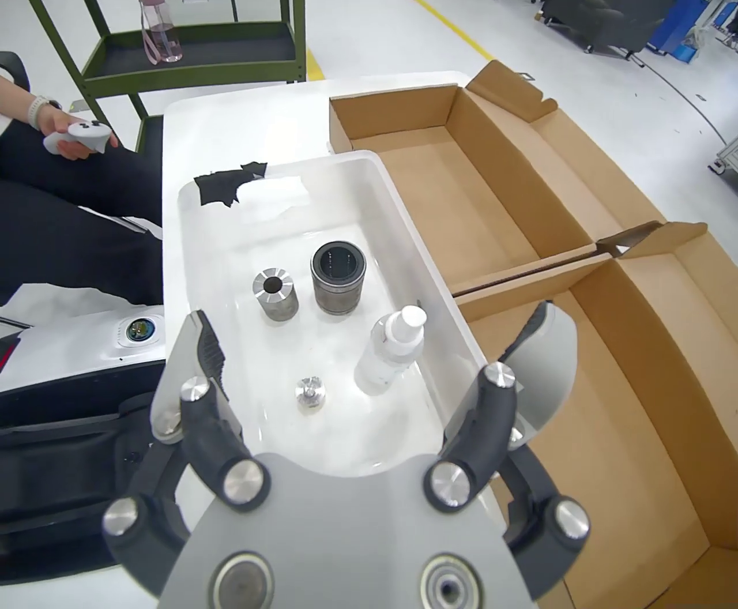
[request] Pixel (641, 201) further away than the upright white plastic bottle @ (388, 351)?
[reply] Yep.
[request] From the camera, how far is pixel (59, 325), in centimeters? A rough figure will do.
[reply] 51 cm or so.
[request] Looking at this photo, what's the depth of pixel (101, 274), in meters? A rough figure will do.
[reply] It's 0.51 m away.
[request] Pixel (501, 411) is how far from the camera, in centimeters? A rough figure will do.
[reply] Its depth is about 7 cm.
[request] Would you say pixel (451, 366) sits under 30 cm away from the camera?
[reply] Yep.
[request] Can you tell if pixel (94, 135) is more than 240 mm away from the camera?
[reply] Yep.
